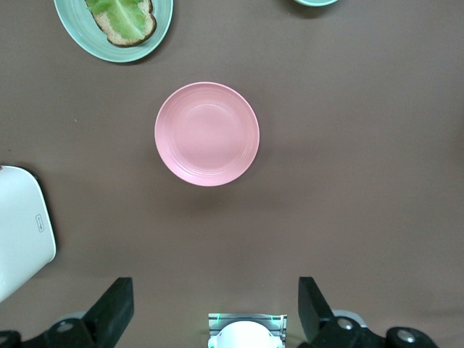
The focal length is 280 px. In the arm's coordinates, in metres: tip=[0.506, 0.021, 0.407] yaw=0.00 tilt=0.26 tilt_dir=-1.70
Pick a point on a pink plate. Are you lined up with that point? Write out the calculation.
Pink plate: at (206, 130)
Spot straight below the gripper: (235, 137)
Offset right in the image ≈ -0.055 m
Offset up in the image ≈ 0.016 m
Image right, in the arm's axes = (cos(yaw), sin(yaw)) = (cos(0.00), sin(0.00)) = (1.000, 0.000)
Image up, in the arm's axes = (-sin(yaw), cos(yaw)) = (0.000, 1.000)
Move = offset right × image right + offset up × image up = -0.055 × (1.000, 0.000) + 0.016 × (0.000, 1.000) = (-0.055, 0.016) m
Target = tip + move = (0.506, 0.021) + (-0.055, 0.016) = (0.451, 0.037) m
Distance to move = √((-0.055)² + 0.016²) = 0.057 m
Lined up (within 0.02 m)? 0.057 ≥ 0.02, so no
